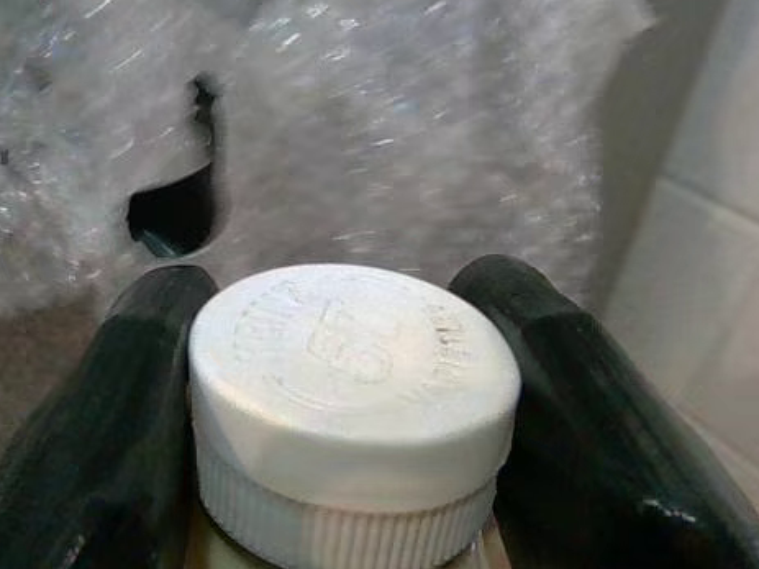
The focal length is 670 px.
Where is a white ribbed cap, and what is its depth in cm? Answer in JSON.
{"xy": [356, 389], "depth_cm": 6.6}
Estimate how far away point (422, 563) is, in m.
0.065
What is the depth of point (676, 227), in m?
0.616
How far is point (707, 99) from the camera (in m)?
0.553
